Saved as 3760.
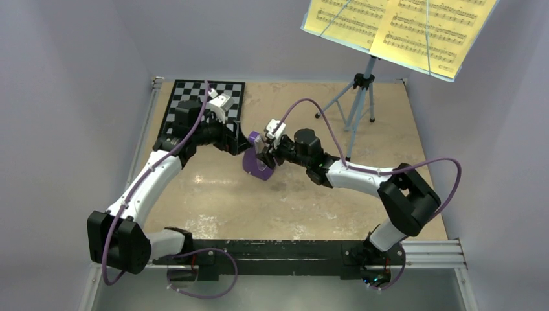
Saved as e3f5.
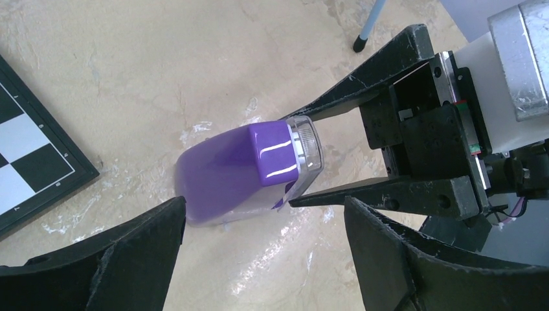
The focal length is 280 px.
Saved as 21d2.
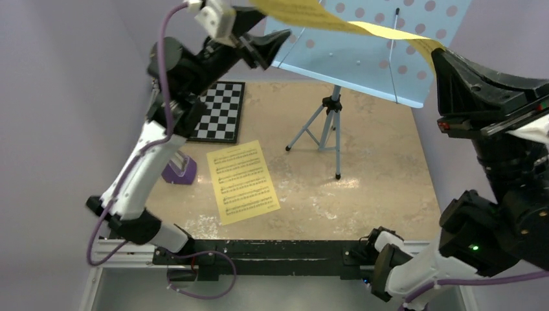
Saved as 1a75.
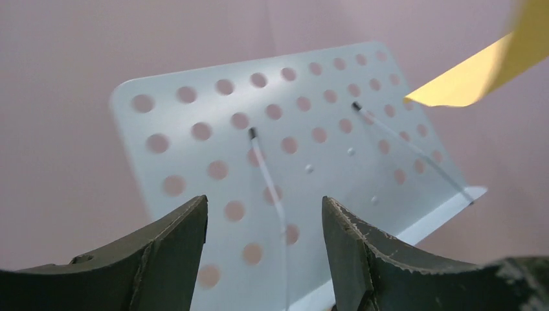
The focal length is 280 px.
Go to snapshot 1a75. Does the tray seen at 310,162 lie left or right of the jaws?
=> Right
